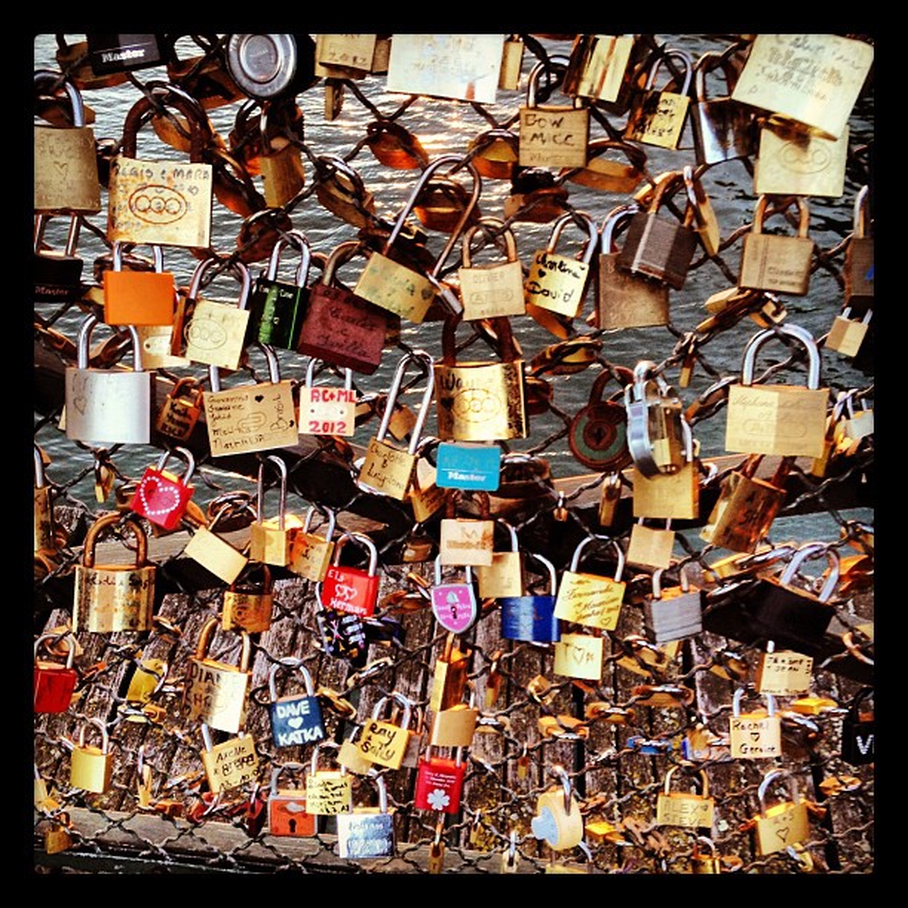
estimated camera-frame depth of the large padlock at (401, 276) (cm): 86.0
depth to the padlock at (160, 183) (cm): 85.1
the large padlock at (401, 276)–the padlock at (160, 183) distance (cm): 13.5
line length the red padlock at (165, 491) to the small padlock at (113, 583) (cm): 5.8
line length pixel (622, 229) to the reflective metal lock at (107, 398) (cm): 28.9
